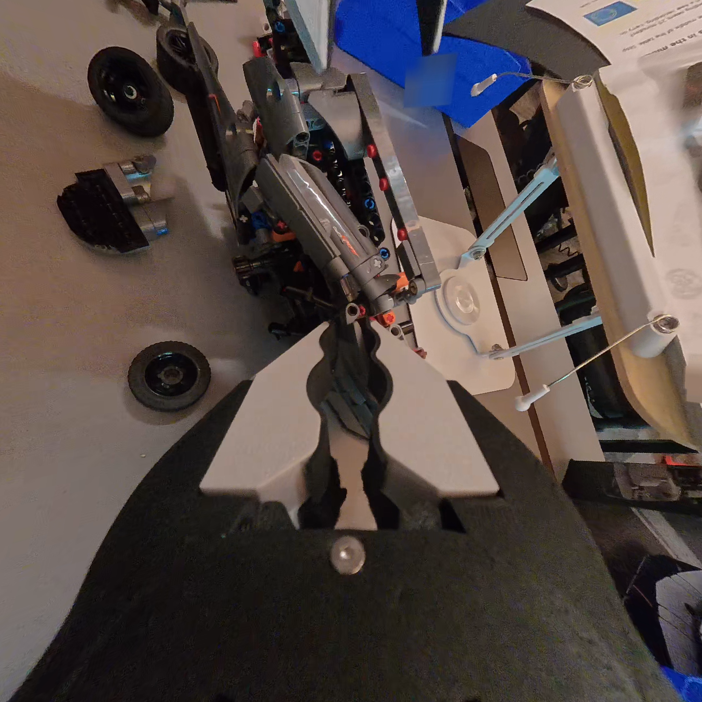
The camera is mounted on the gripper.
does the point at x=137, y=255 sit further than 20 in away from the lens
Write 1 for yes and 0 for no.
0
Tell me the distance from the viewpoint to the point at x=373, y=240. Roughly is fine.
14 cm.
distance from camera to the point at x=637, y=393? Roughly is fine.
18 cm.
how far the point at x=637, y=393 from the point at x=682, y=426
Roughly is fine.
Around 3 cm, point to point.
